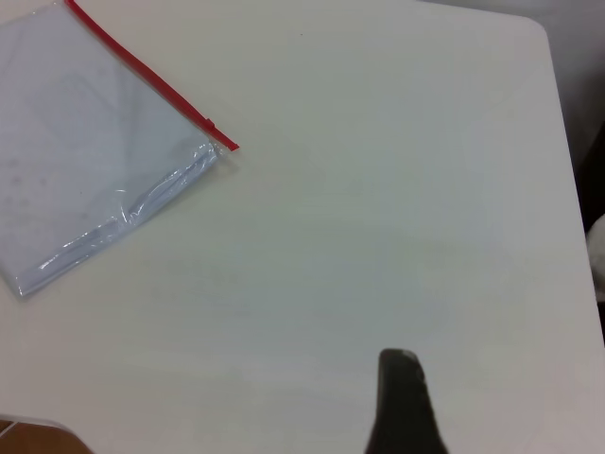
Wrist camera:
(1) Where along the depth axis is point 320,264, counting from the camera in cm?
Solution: 52.5 cm
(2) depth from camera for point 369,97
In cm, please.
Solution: 63.5 cm
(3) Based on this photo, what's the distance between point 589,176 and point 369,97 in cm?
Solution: 44.7 cm
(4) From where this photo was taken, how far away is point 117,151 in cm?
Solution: 57.0 cm
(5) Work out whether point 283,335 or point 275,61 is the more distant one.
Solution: point 275,61
